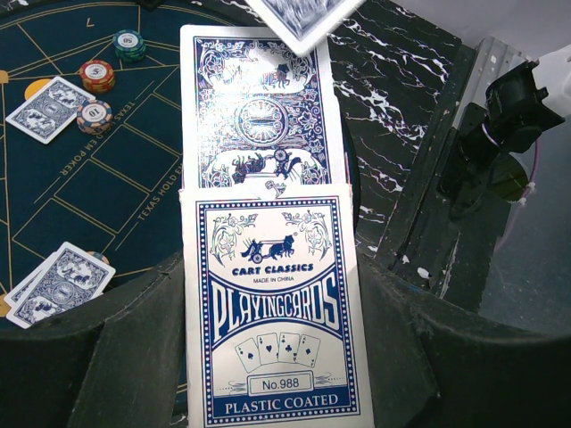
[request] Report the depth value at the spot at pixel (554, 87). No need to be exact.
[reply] 39 cm
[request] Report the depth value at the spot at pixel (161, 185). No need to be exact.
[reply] 43 cm
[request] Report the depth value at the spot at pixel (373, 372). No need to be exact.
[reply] 3 cm
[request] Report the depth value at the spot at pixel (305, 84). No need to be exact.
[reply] 15 cm
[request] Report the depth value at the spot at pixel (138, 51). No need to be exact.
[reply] 48 cm
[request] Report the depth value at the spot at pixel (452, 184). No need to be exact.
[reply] 52 cm
